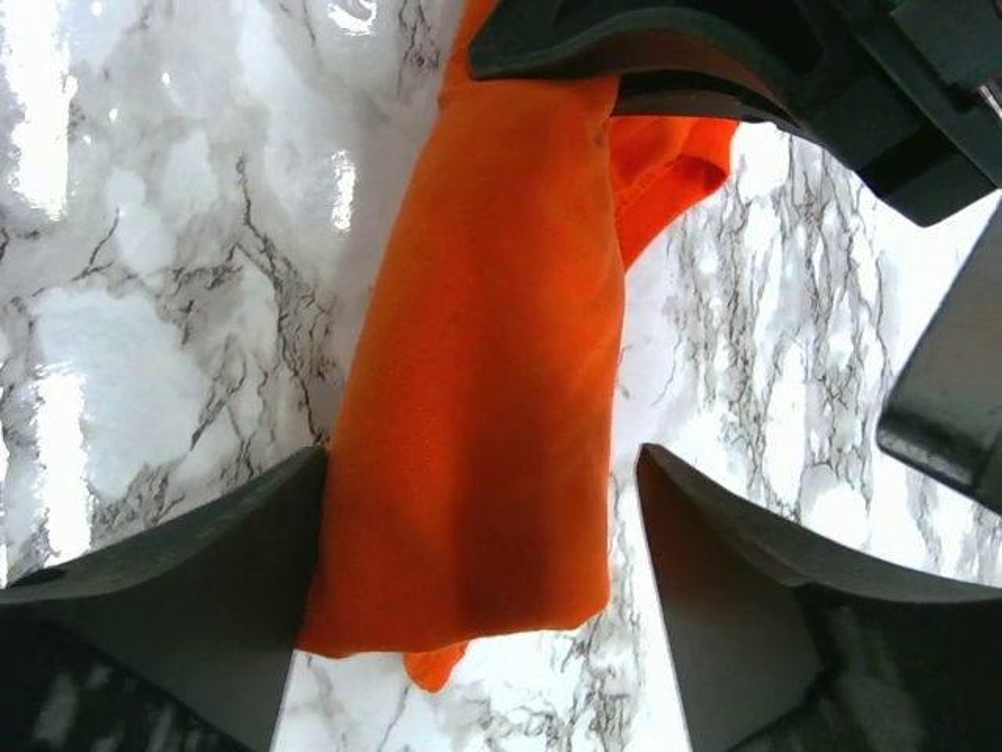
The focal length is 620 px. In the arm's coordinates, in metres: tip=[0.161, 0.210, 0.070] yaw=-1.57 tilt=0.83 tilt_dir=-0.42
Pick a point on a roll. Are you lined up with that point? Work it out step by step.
Roll: at (484, 392)
Where the gripper would land, going straight down: (480, 460)
Error right in the image: about -0.002 m
Error up in the image: about 0.018 m
Image right, in the arm's axes = (cos(yaw), sin(yaw)) = (cos(-1.57), sin(-1.57)) = (0.001, -1.000)
Image up, in the arm's axes = (-sin(yaw), cos(yaw)) = (1.000, 0.001)
Move = error right * image right + error up * image up = -0.002 * (0.001, -1.000) + 0.018 * (1.000, 0.001) = (0.018, 0.002) m
New position = tip + move = (0.161, 0.210) + (0.018, 0.002) = (0.179, 0.212) m
Distance to move = sqrt(0.018^2 + 0.002^2) = 0.018 m
Lined up (within 0.02 m)? 0.018 < 0.02, so yes
